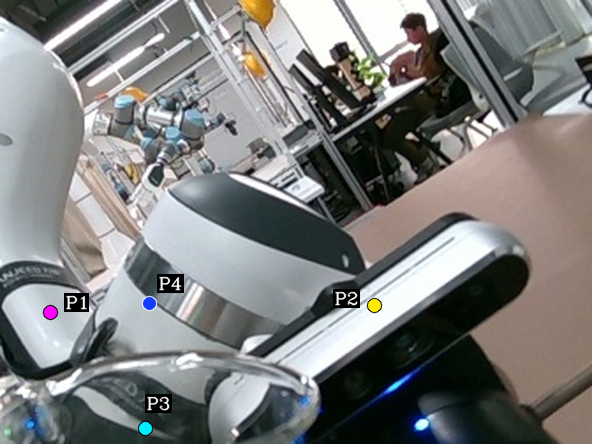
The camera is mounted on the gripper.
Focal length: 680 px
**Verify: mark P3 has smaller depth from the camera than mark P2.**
yes

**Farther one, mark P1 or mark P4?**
mark P1

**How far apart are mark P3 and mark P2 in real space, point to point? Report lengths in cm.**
roughly 14.0 cm

